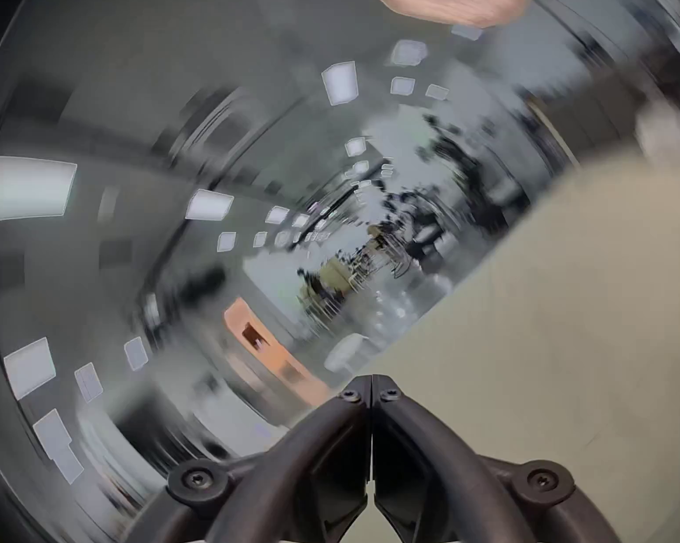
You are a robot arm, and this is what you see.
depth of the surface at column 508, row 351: 394 mm
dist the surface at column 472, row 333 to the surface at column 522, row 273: 204 mm
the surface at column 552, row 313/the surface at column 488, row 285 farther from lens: the surface at column 488, row 285
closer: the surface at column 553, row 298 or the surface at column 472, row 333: the surface at column 553, row 298
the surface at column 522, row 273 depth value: 520 mm
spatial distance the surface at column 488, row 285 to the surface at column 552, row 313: 287 mm
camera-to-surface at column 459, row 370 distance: 489 mm
